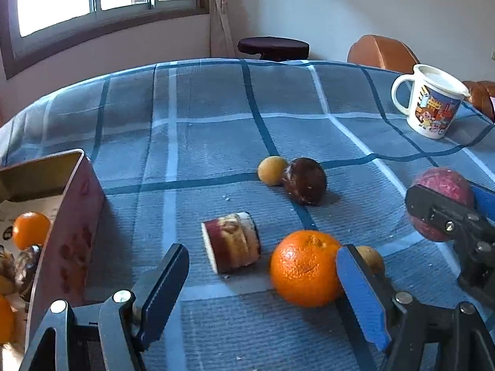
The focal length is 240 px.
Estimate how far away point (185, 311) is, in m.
0.127
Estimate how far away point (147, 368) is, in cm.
9.5
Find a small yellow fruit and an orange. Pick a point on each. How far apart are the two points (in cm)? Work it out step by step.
Small yellow fruit: at (273, 170), depth: about 20.7 cm
Orange: at (304, 268), depth: about 11.8 cm
Gap in the image plane: about 5.6 cm
Depth gap = 20.7 - 11.8 = 8.9 cm
Total distance = sqrt(gap in the image plane^2 + depth gap^2) = sqrt(5.6^2 + 8.9^2) = 10.5 cm
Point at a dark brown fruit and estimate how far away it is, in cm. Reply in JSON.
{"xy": [304, 182], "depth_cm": 19.0}
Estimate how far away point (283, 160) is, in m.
0.212
